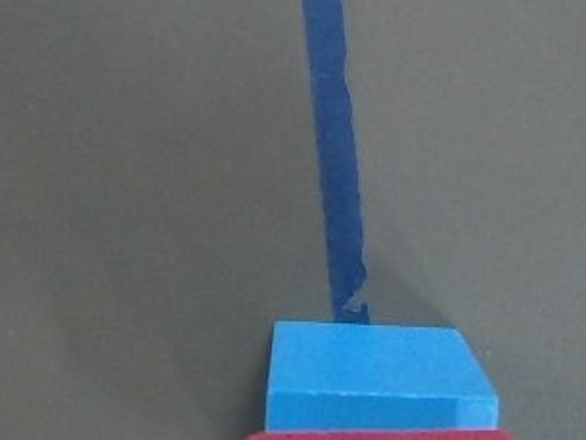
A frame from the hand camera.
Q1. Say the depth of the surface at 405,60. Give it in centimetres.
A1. about 22.4 centimetres

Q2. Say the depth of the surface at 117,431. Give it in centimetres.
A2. about 24.3 centimetres

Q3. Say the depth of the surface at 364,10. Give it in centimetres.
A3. about 22.2 centimetres

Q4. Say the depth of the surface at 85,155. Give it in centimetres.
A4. about 23.0 centimetres

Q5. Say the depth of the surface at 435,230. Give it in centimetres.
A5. about 23.2 centimetres

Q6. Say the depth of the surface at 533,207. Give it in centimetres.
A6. about 23.0 centimetres

